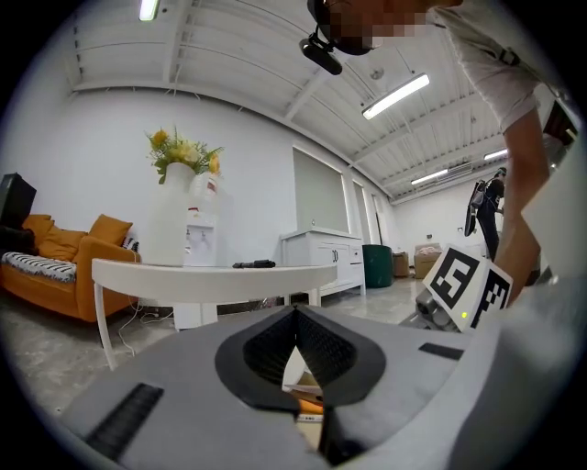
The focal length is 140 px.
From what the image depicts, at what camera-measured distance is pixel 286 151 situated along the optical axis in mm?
2049

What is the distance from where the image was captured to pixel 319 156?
261.6cm

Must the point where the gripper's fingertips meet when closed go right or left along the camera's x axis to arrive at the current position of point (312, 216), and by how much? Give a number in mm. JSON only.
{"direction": "right", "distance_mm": 286}

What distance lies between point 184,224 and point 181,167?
140 mm

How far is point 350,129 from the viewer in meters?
2.278

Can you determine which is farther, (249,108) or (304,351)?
(249,108)

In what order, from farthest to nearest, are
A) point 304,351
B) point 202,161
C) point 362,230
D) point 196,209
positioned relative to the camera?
point 362,230 → point 196,209 → point 202,161 → point 304,351

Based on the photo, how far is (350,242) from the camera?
5.427 feet

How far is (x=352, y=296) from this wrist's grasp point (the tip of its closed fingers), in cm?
193.4

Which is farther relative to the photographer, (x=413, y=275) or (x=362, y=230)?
(x=362, y=230)

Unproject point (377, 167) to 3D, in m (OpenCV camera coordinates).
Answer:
(2.355, -1.916, 3.345)

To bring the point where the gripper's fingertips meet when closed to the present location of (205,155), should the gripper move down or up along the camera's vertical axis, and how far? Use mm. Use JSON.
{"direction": "up", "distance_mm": 265}

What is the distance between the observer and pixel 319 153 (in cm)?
262.4

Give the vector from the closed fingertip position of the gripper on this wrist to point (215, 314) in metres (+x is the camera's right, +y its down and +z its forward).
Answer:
(-0.594, 0.536, 0.757)

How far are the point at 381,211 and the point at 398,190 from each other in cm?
135.4

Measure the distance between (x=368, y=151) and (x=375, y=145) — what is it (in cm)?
21.0

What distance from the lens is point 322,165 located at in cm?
270.4

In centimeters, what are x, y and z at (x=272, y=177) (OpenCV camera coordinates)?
(-28.5, -78.0, 178.2)

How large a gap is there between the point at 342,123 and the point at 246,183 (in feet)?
7.257

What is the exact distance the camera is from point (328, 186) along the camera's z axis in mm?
2655

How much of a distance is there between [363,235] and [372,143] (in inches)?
85.82

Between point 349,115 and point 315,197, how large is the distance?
5.599 feet

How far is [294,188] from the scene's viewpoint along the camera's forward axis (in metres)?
1.981

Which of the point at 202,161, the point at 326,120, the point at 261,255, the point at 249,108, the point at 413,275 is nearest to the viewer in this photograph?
the point at 202,161

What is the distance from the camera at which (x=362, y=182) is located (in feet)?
12.077

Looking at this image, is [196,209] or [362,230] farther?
[362,230]

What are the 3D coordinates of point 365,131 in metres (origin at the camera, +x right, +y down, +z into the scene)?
(1.474, -2.139, 2.280)
